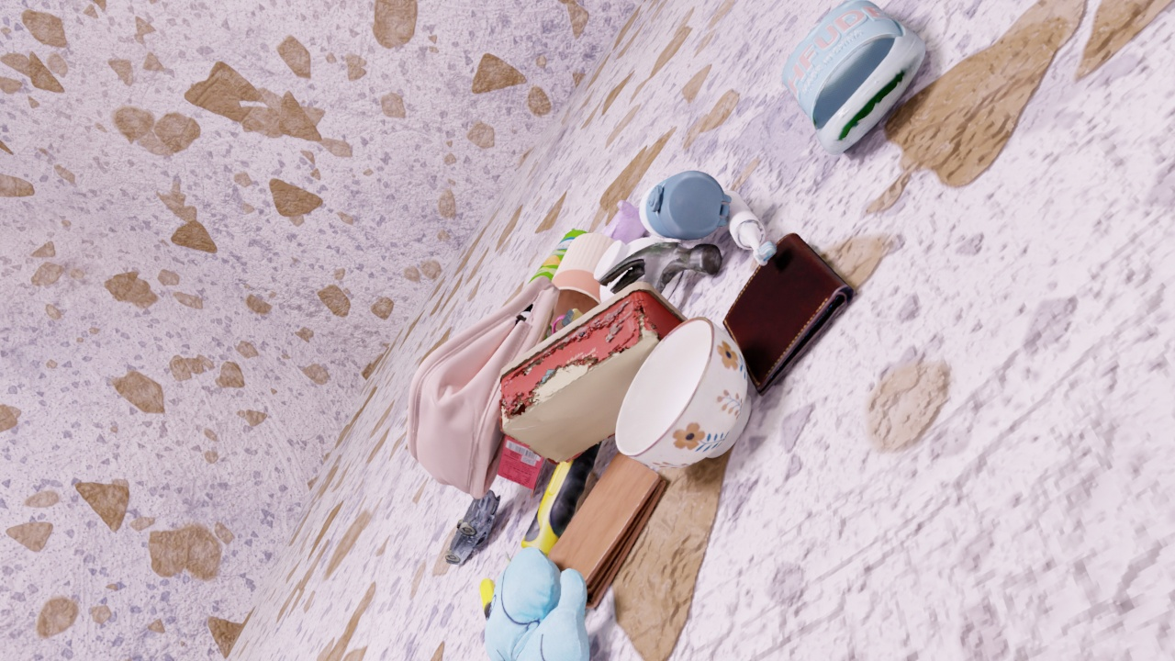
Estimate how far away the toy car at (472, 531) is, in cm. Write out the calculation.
Edges: (495, 494), (450, 564)
True span across the view ≈ 9.5 cm
Span in pixels = √((495 − 450)² + (564 − 494)²) = 83 px
Focal length ≈ 840 px
Depth = focal length × true span ÷ span in pixels = 840 × 9.5 ÷ 83 = 96.1 cm
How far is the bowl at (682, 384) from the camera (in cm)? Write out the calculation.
Edges: (686, 320), (686, 467)
True span across the view ≈ 10.5 cm
Span in pixels = 467 − 320 = 147 px
Depth = focal length × true span ÷ span in pixels = 840 × 10.5 ÷ 147 = 60.0 cm
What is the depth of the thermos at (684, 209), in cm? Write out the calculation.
Edges: (639, 207), (729, 207)
True span across the view ≈ 8.8 cm
Span in pixels = 729 − 639 = 90 px
Depth = focal length × true span ÷ span in pixels = 840 × 8.8 ÷ 90 = 82.1 cm
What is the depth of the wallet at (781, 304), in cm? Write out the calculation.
Edges: (845, 281), (750, 378)
True span across the view ≈ 10.1 cm
Span in pixels = √((845 − 750)² + (378 − 281)²) = 136 px
Depth = focal length × true span ÷ span in pixels = 840 × 10.1 ÷ 136 = 62.4 cm
